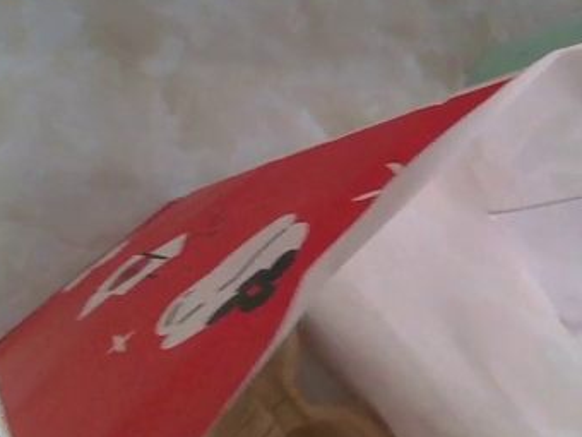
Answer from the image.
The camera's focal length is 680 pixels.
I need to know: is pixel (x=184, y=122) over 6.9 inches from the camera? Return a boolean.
True

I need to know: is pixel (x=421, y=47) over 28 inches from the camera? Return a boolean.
False

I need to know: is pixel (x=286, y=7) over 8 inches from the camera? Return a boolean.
True

